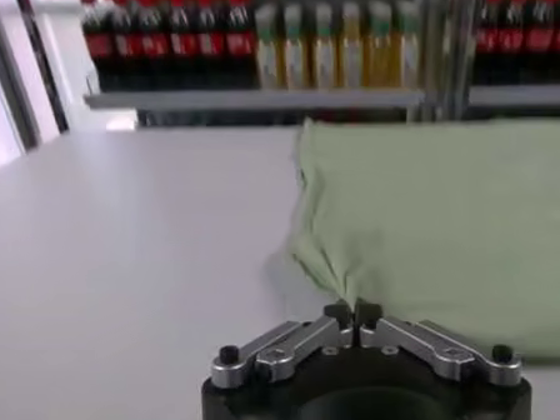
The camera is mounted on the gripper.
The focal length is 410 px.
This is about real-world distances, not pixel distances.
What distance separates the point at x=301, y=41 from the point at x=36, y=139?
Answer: 143.8 cm
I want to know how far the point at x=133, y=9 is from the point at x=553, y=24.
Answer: 103.4 cm
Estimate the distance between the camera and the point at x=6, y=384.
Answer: 24.1 cm
